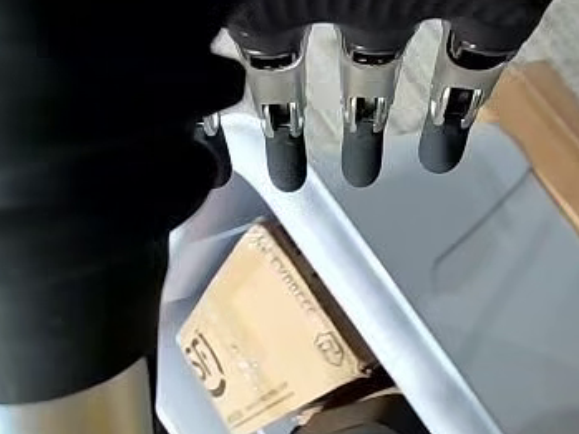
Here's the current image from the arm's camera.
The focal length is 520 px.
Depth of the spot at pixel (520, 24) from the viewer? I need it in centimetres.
9.3 centimetres
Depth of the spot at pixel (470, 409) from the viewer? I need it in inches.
9.3 inches
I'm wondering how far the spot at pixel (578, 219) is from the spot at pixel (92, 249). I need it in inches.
16.8 inches
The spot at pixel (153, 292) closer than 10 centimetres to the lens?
yes
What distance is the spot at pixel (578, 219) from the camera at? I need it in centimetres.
40.3 centimetres
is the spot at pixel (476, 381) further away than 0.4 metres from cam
no
